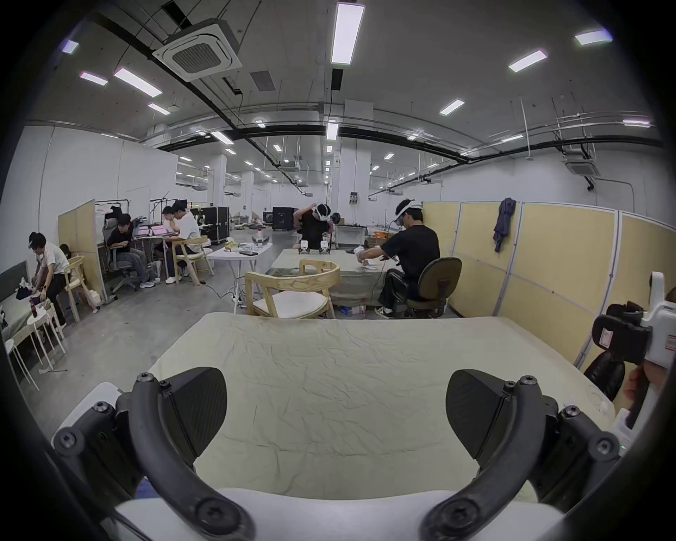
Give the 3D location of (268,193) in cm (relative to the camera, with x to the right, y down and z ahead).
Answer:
(-297.8, -332.6, 785.4)

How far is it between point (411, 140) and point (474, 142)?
3804mm

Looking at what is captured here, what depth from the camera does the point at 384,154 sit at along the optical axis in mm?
7137

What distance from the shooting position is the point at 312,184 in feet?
25.204

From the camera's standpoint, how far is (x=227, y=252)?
4.828 ft

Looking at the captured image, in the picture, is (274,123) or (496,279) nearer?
(496,279)

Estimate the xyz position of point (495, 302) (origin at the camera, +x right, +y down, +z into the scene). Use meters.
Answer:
(1.534, 0.304, 1.549)

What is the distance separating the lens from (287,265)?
2.038 meters

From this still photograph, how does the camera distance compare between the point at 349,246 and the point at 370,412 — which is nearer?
the point at 370,412

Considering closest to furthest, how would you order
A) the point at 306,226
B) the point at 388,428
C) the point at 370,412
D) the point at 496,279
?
1. the point at 388,428
2. the point at 370,412
3. the point at 496,279
4. the point at 306,226

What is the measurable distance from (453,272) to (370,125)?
21.169 ft

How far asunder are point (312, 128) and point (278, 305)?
19.355 ft

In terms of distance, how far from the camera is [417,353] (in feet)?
2.603

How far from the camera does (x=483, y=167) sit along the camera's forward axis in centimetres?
585.9

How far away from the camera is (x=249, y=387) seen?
0.551m

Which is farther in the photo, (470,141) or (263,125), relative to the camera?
(470,141)

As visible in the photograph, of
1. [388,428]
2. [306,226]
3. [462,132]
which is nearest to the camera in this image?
[388,428]

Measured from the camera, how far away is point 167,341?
1.288 metres

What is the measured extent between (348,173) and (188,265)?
5.440 metres

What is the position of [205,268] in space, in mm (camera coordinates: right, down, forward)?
(-2352, -46, 3042)

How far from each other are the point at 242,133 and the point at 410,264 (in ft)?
20.784

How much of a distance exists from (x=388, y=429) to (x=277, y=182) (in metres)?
8.898

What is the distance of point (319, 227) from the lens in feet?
10.008
